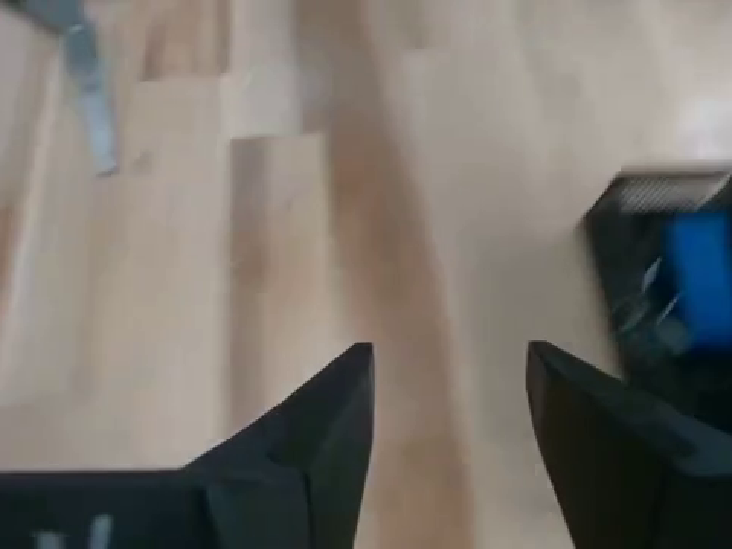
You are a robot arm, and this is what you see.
depth reading for point (432, 293) ... 7.8 in
camera depth of point (134, 121) ... 9.3 in
deeper of point (365, 23) and point (288, 258) ... point (365, 23)
